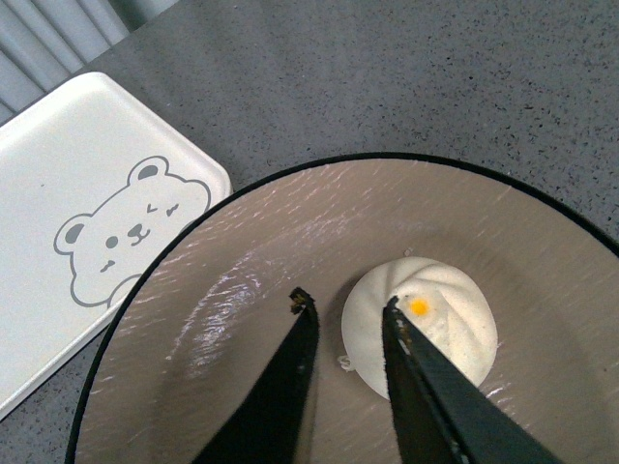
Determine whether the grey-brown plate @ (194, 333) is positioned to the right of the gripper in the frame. No.
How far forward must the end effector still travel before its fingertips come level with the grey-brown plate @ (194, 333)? The axial distance from the jaws to the grey-brown plate @ (194, 333) is 5.5 cm.
